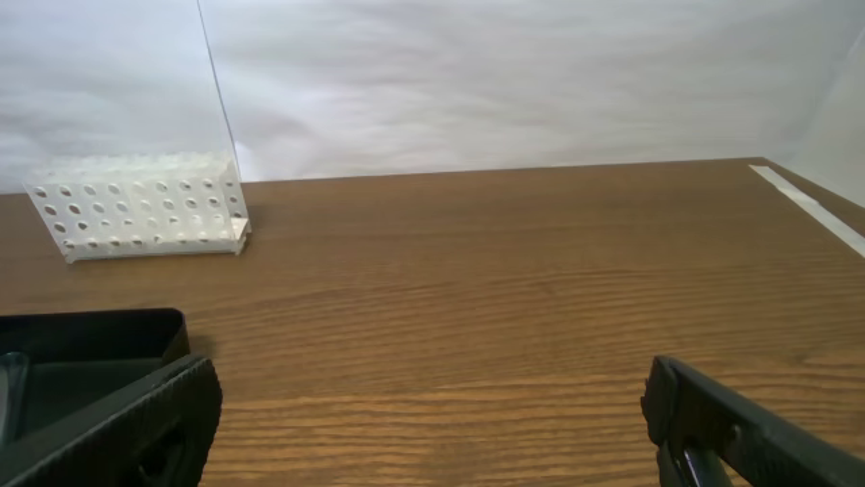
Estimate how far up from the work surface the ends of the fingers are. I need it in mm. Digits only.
173
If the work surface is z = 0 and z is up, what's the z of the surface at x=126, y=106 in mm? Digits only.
112
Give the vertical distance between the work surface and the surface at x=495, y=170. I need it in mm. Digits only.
0
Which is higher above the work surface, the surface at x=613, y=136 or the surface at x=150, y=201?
surface at x=150, y=201
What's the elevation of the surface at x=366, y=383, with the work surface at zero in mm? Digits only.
0
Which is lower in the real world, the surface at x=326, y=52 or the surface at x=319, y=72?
surface at x=319, y=72
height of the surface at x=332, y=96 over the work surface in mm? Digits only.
113
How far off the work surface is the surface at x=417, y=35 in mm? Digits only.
182
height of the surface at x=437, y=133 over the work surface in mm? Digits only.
58
